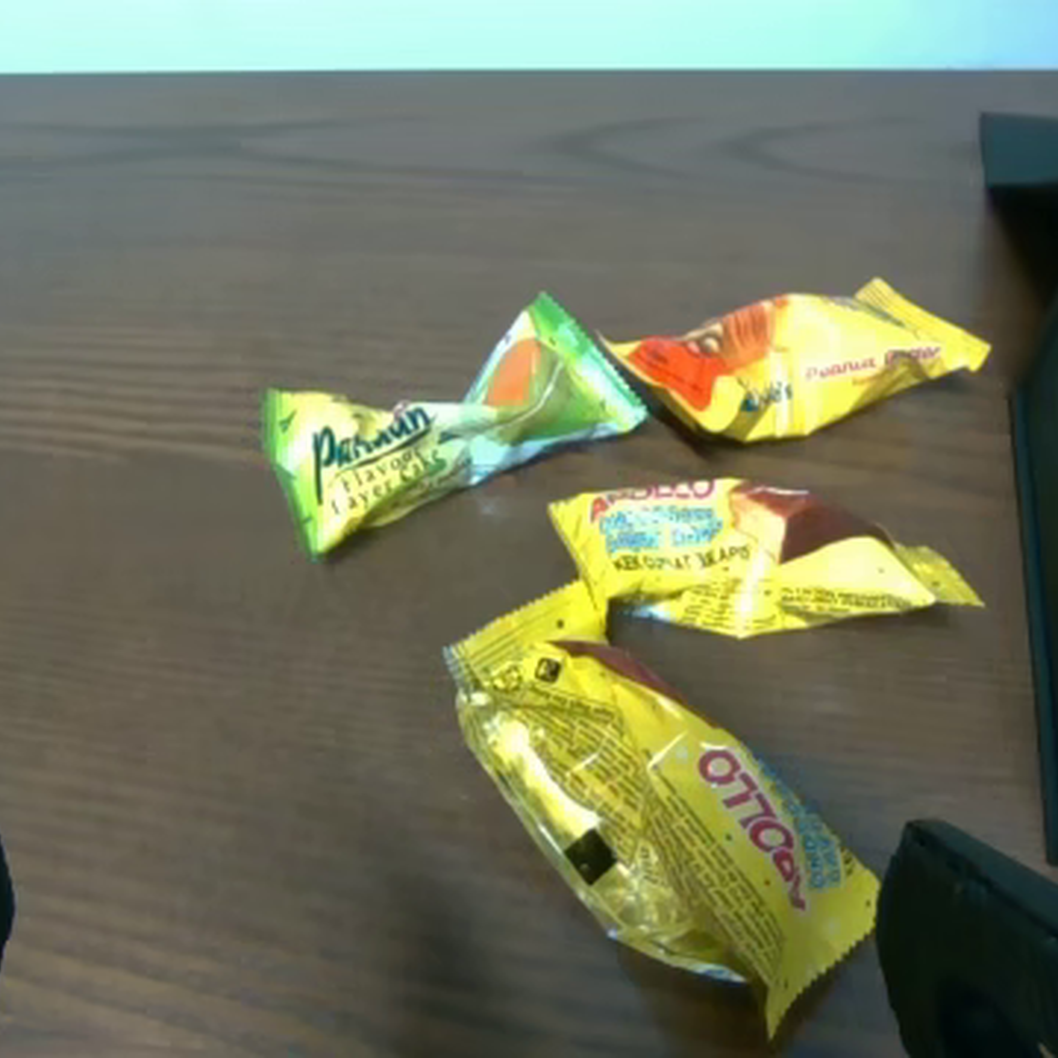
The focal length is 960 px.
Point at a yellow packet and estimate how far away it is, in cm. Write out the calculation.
Pixel: (712, 871)
Opposite edges: (474, 636), (815, 977)
Size in the image = sqrt((815 - 474)^2 + (977 - 636)^2) = 482 px
True size ≈ 10.4 cm
Depth = focal length * true size / size in the image = 960 * 10.4 / 482 = 20.7 cm
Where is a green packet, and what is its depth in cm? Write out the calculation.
Pixel: (365, 459)
Opposite edges: (280, 479), (599, 350)
Size in the image = sqrt((599 - 280)^2 + (479 - 350)^2) = 344 px
True size ≈ 11.3 cm
Depth = focal length * true size / size in the image = 960 * 11.3 / 344 = 31.5 cm
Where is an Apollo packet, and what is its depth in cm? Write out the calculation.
Pixel: (733, 556)
Opposite edges: (758, 485), (772, 631)
Size in the image = sqrt((772 - 758)^2 + (631 - 485)^2) = 147 px
True size ≈ 4.2 cm
Depth = focal length * true size / size in the image = 960 * 4.2 / 147 = 27.4 cm
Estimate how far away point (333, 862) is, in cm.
23.4
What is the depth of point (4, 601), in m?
0.300
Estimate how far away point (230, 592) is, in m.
0.297
